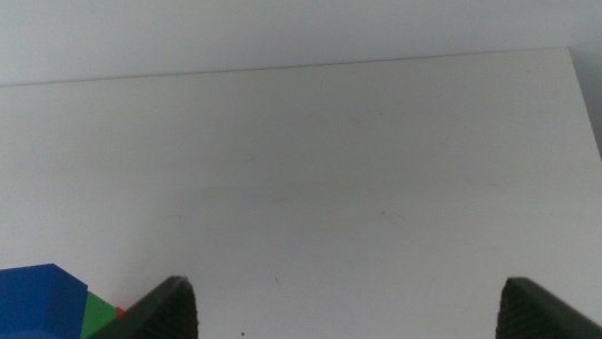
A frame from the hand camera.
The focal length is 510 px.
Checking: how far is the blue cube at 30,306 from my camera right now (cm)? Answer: 37cm
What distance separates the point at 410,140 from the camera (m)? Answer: 0.59m
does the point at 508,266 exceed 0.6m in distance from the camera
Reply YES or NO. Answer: NO
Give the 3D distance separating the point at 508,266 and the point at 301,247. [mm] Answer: 206mm
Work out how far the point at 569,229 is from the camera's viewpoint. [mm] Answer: 496mm
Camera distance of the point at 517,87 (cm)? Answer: 60cm
